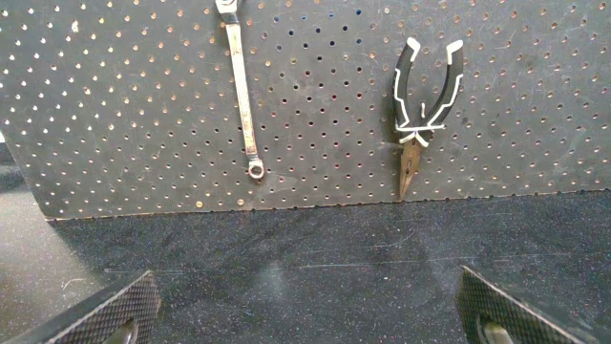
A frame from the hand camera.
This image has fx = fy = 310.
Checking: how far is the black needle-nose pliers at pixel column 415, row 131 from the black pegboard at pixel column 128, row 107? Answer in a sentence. Between the black needle-nose pliers at pixel column 415, row 131 and the black pegboard at pixel column 128, row 107, the distance is 304 millimetres.
